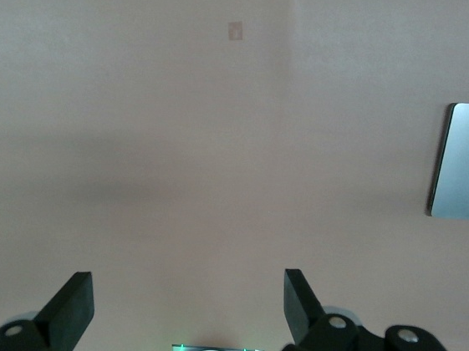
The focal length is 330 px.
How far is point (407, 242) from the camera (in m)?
0.61
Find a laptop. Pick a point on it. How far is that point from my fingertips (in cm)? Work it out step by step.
Where the fingertips would meet: pixel (190, 276), depth ~ 16.4 cm
Laptop: pixel (454, 160), depth ~ 57.1 cm
Forward = object depth - fingertip depth = 57.1 - 16.4 = 40.7 cm
Right of the fingertips ~ 44.4 cm
Down from the fingertips ~ -5.0 cm
Total distance = sqrt(forward**2 + right**2 + down**2) = sqrt(40.7**2 + 44.4**2 + (-5.0)**2) = 60.4 cm
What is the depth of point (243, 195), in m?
0.61
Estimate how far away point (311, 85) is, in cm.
55.9
